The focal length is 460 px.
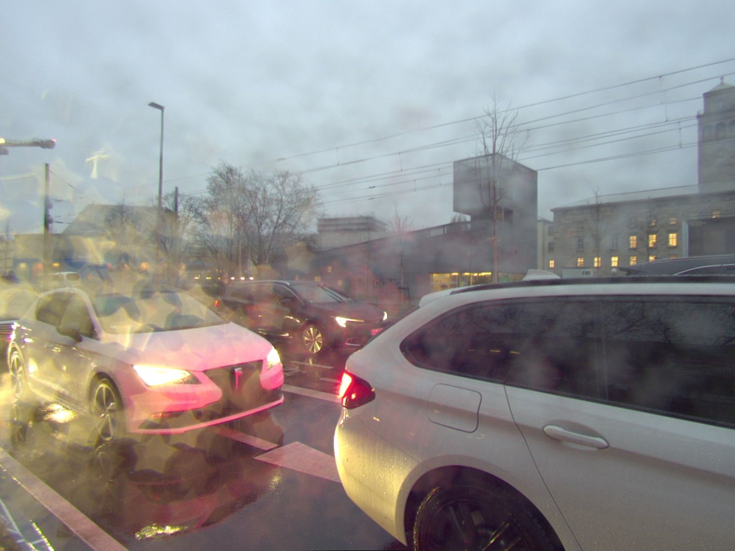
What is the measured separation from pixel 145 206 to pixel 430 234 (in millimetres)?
49159

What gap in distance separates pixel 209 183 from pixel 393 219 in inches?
2361

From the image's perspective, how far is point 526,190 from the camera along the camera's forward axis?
47336 millimetres

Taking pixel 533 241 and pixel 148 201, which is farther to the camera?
pixel 148 201

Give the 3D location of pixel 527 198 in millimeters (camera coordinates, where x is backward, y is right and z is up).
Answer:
(-47400, 16452, 7713)

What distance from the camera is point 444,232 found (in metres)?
46.1

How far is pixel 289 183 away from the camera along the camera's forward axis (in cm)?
7942

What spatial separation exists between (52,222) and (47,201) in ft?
5.43

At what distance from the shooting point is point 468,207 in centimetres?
4431

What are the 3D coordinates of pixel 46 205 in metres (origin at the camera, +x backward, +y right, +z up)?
(-33.44, -23.55, 5.01)

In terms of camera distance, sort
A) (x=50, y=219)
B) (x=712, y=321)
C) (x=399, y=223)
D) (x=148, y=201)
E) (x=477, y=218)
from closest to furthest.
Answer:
1. (x=712, y=321)
2. (x=399, y=223)
3. (x=50, y=219)
4. (x=477, y=218)
5. (x=148, y=201)

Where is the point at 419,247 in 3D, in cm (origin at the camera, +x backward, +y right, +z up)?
(-4809, 547, 285)

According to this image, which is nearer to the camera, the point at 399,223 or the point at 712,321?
the point at 712,321

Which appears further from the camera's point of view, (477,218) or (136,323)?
(477,218)

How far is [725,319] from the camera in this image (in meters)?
1.65

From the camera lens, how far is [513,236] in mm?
44912

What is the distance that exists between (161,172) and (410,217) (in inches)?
509

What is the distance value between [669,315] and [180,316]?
5.76 metres

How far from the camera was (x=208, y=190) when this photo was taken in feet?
212

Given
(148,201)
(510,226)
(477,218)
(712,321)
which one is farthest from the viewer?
(148,201)

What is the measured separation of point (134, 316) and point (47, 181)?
112ft

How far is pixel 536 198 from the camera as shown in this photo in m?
49.1

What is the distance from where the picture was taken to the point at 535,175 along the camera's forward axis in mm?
49190
